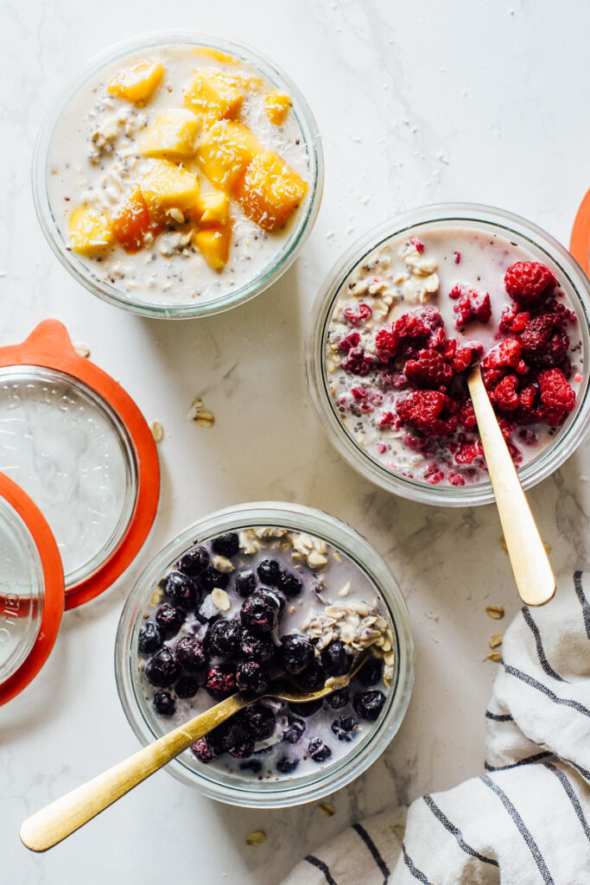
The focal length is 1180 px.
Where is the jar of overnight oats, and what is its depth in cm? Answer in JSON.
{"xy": [258, 637], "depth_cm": 41.3}
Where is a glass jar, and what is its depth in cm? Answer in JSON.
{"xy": [240, 782], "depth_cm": 43.0}
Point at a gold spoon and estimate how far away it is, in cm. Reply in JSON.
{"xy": [150, 763], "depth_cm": 38.7}
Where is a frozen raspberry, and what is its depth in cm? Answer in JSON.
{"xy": [427, 411], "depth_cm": 41.4}
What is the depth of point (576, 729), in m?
0.43
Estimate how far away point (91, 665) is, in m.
0.46
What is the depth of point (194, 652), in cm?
41.8
